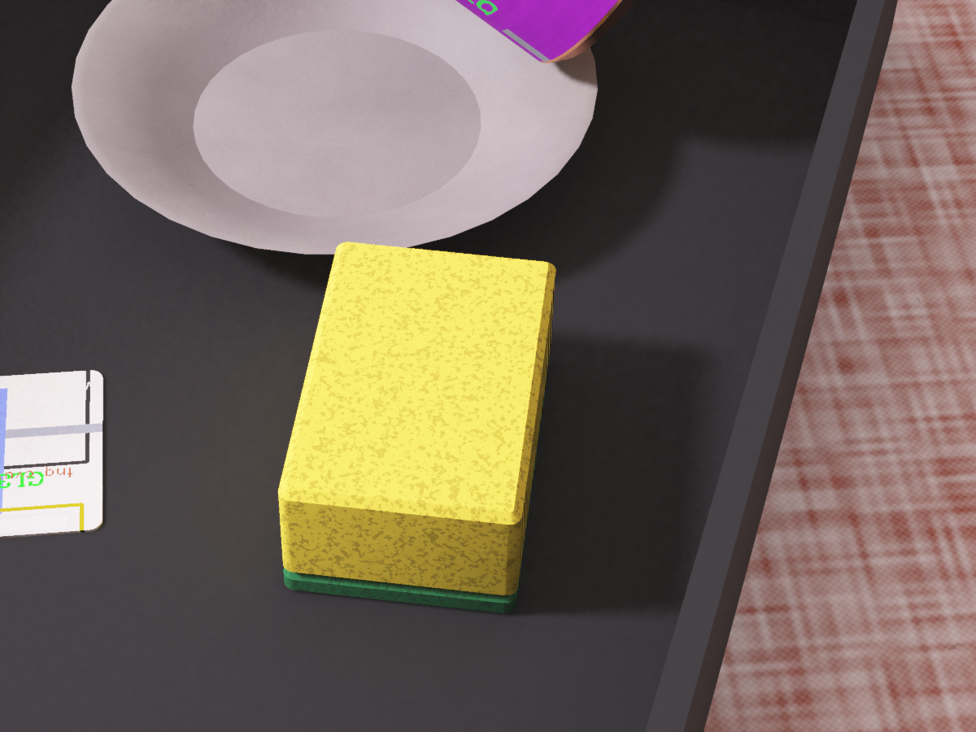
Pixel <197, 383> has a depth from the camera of 57.2 cm.
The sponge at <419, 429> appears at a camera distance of 51.4 cm.
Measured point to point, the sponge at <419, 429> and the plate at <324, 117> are 15.7 cm apart.
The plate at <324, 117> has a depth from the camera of 64.0 cm.
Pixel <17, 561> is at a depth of 53.0 cm.
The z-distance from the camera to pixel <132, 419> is 56.3 cm.
